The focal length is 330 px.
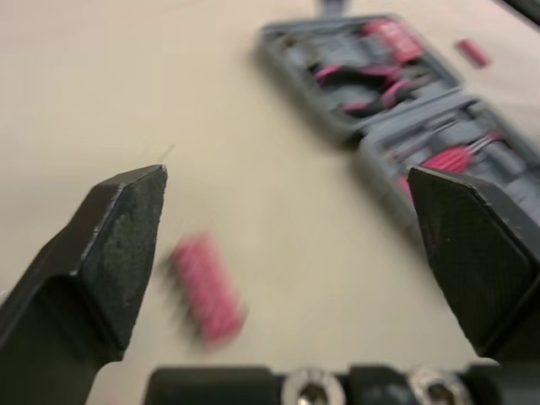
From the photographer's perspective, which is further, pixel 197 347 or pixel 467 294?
pixel 197 347

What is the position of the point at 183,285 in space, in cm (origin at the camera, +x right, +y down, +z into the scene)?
(-4.5, 4.3, 17.1)

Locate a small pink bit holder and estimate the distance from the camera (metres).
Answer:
[207, 291], 0.169 metres

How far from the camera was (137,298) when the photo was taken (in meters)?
0.07

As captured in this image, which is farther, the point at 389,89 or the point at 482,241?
the point at 389,89

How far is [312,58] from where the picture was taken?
29.2cm

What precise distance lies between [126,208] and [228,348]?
0.12m

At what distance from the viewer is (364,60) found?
0.32 metres

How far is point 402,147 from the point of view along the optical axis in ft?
0.85

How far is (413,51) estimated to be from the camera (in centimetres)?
32.3

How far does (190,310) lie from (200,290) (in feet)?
0.04

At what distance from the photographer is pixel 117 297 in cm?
6.5

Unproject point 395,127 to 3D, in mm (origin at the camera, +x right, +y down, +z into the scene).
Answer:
(96, -58, 255)

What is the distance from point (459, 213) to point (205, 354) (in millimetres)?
129

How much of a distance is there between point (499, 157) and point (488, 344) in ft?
0.87

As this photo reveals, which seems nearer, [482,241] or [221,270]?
[482,241]

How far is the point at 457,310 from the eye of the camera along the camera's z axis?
0.07 m

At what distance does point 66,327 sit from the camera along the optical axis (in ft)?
0.18
